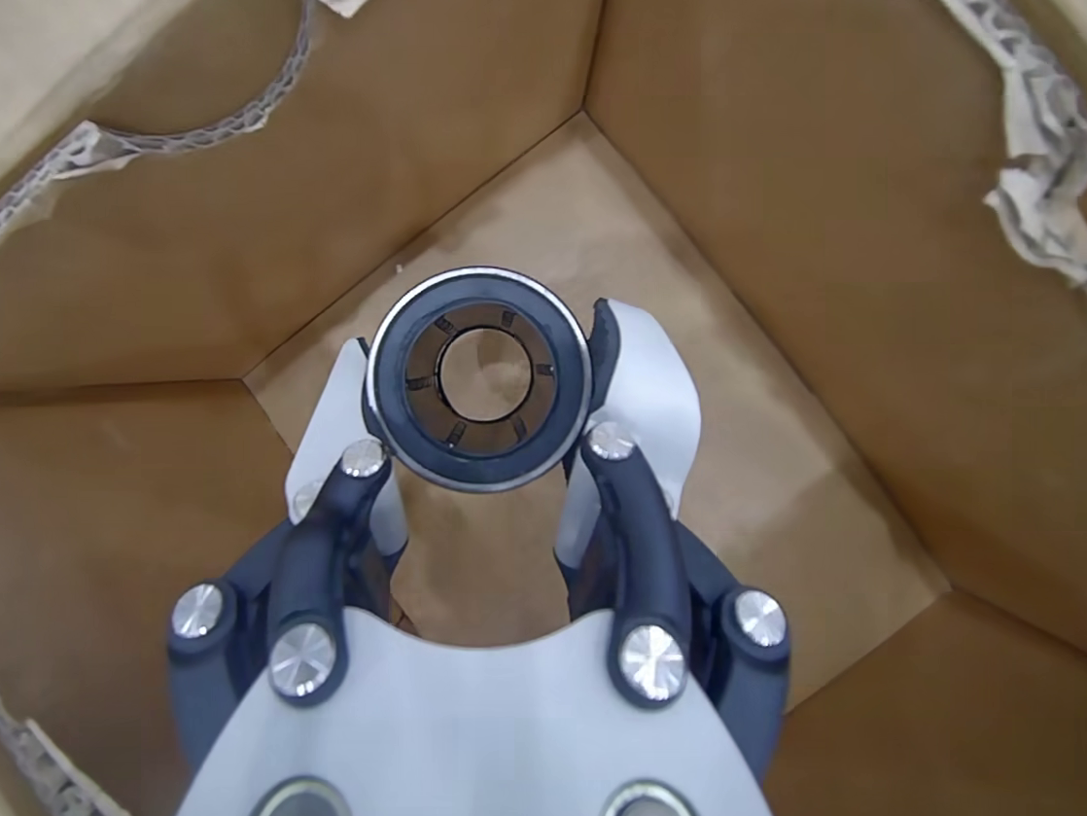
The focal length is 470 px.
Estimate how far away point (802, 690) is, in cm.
20.2
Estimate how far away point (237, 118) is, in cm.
10.3
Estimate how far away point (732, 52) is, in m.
0.12
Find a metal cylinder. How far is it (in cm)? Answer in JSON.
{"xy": [393, 382], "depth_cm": 10.0}
